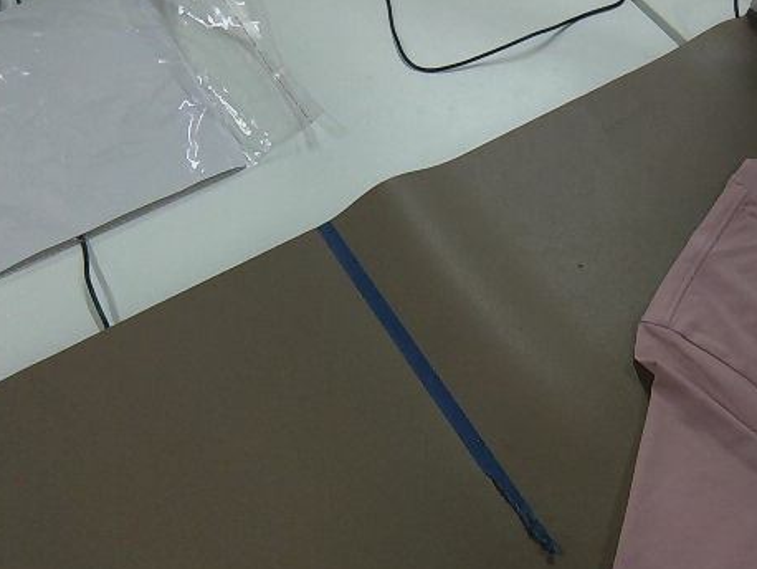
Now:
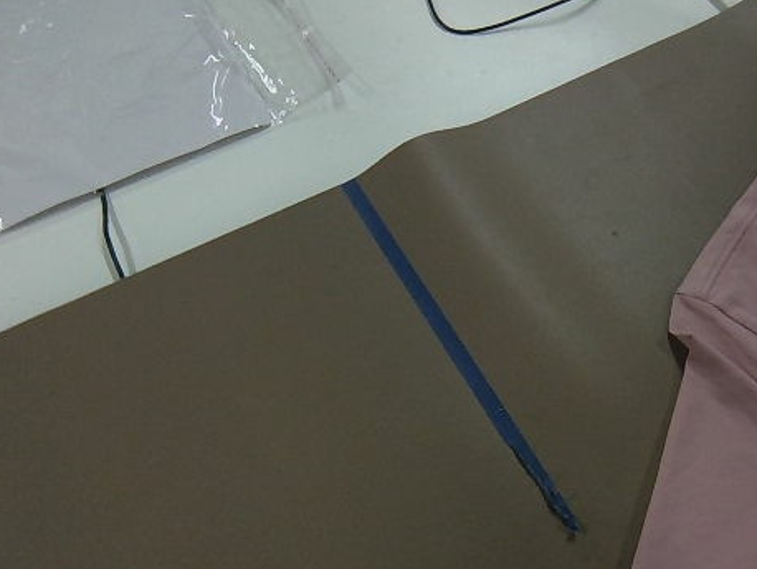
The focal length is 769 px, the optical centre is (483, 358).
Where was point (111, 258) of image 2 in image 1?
[95, 307]
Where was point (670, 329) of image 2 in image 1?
[635, 357]
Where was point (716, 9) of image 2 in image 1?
[674, 42]
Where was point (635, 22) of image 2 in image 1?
[595, 55]
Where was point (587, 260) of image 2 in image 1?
[556, 292]
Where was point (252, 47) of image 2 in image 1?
[225, 90]
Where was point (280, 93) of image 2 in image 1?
[254, 135]
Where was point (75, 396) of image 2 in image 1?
[67, 443]
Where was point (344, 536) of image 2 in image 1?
[334, 568]
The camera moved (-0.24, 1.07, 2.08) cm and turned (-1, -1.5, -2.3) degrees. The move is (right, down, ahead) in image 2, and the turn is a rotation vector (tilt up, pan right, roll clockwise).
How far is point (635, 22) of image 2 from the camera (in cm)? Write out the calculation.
Same point in image 1: (595, 55)
Lens distortion: small
Without the rotation = (595, 55) rotated by (1, 1.5, 2.3) degrees = (629, 43)
Disparity in y = 43 - 22 = 21 px
Pixels from centre = 43 - 358 = -315 px
Depth = (focal length × move down - pixels from centre × move ahead) / disparity = (769 × 1.07 - (-315) × 2.08) / 21 = (822.83 - (-655.2)) / 21 = 1478.03 / 21 = 70.4 cm
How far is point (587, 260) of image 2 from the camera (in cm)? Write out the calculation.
Same point in image 1: (556, 292)
Lens distortion: small
Without the rotation = (556, 292) rotated by (1, 1.5, 2.3) degrees = (579, 282)
Disparity in y = 282 - 260 = 22 px
Pixels from centre = 282 - 358 = -76 px
Depth = (focal length × move down - pixels from centre × move ahead) / disparity = (769 × 1.07 - (-76) × 2.08) / 22 = (822.83 - (-158.08)) / 22 = 980.91 / 22 = 44.6 cm
